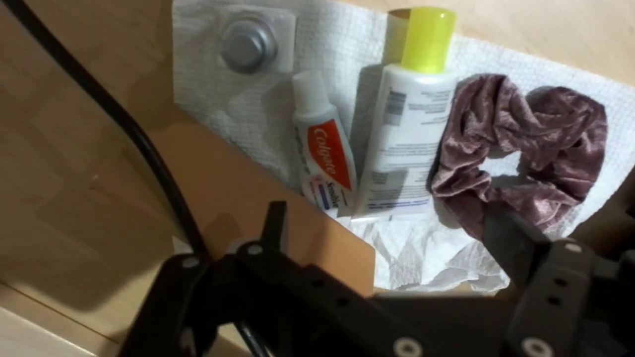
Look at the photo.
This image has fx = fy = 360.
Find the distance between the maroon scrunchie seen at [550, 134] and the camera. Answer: approximately 19.9cm
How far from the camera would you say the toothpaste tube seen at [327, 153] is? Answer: approximately 20.3cm
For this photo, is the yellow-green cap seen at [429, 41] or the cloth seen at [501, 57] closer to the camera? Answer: the yellow-green cap
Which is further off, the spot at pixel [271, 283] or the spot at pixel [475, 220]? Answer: the spot at pixel [475, 220]
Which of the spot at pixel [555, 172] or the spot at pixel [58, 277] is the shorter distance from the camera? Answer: the spot at pixel [555, 172]
